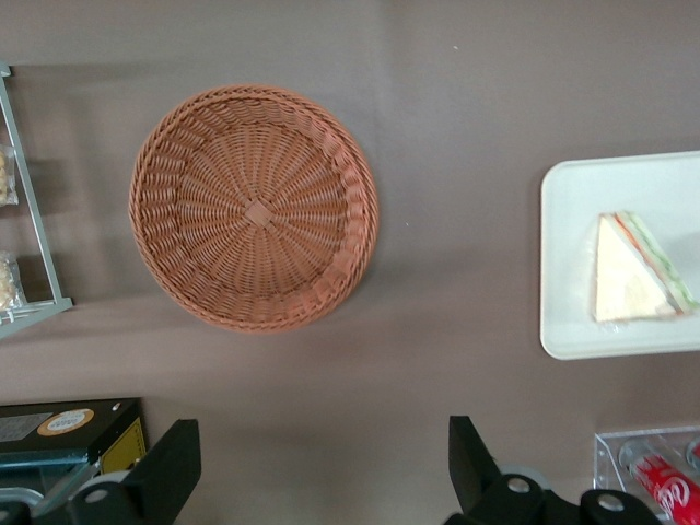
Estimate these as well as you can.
Point to a beige tray.
<570, 264>
Depth of the spot at <212, 223> from the viewer?
About 21.6 in from the camera.
Does the spot at <140, 428> sit beyond the 10 in mark from the camera?
yes
What's the depth to the sandwich at <636, 270>?
I'd estimate 22.0 in.
Locate the round reddish-brown wicker basket and estimate the distance from the camera (inches).
<254, 207>, 21.4 in
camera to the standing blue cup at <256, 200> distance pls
No standing blue cup in view, so I can't say.
